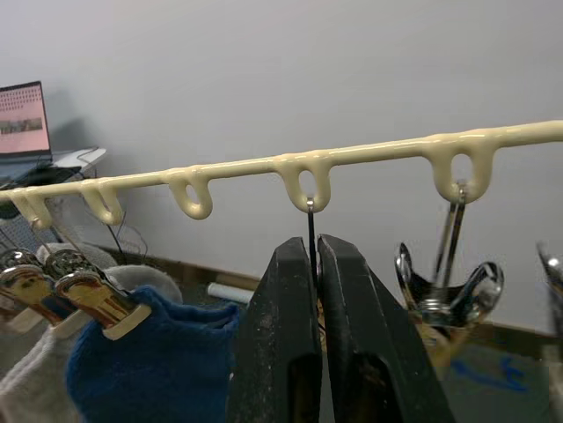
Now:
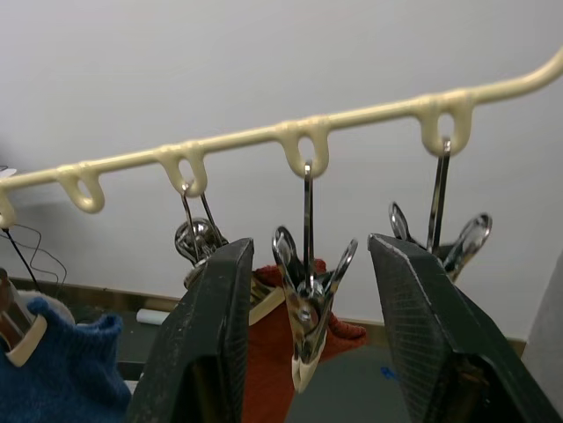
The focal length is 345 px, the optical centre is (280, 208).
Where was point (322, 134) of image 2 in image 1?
moved
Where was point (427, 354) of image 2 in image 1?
on the gripper
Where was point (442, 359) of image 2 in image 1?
on the gripper
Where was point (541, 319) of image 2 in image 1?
out of view
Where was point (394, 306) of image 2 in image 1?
on the gripper
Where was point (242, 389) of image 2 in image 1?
on the gripper
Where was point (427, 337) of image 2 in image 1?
on the gripper
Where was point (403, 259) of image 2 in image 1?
on the gripper
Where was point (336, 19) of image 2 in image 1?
out of view
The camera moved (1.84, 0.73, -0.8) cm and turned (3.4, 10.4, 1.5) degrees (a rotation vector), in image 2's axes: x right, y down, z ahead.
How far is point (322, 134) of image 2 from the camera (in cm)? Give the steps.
Same point in image 1: it moved, so can't triangulate
Depth by eye ≈ 13.6 cm
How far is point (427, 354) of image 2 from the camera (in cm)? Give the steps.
Same point in image 1: it moves with the camera, so can't triangulate
Depth by eye ≈ 6.7 cm
